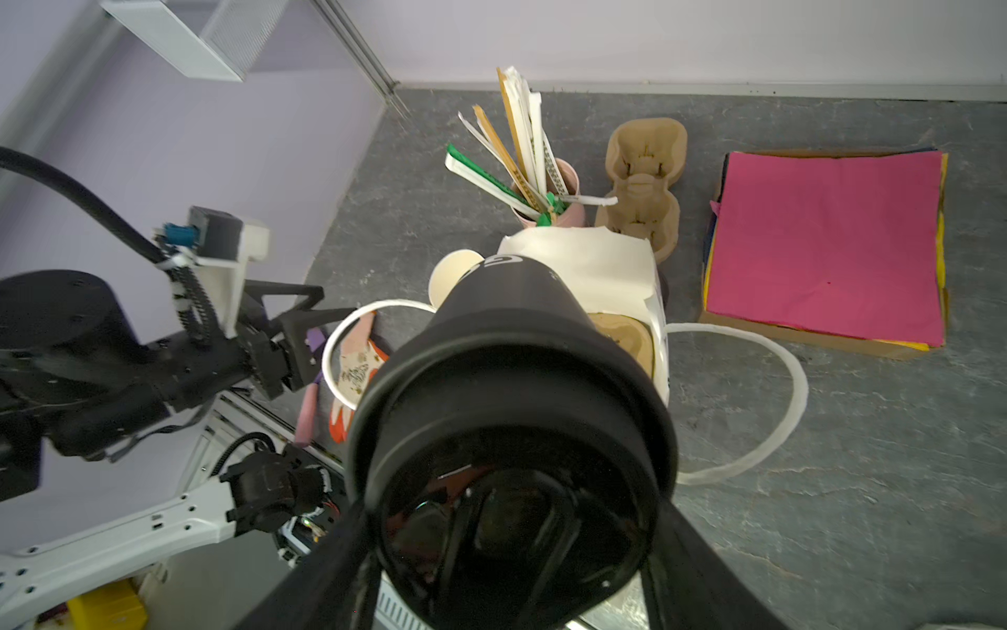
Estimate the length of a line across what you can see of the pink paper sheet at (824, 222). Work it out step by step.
Real size ~ 19.6 cm
Edge pixels: (824, 158), (825, 331)
Apparent size = sqrt((825 - 824)**2 + (331 - 158)**2) = 173 px
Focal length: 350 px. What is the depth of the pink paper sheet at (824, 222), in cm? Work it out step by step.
Depth = focal length * real size / apparent size = 350 * 19.6 / 173 = 39.7 cm
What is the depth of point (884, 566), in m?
0.345
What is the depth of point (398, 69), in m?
0.778
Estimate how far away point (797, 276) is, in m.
0.398
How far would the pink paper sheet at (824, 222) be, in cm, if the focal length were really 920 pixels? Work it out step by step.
Depth = focal length * real size / apparent size = 920 * 19.6 / 173 = 104.2 cm
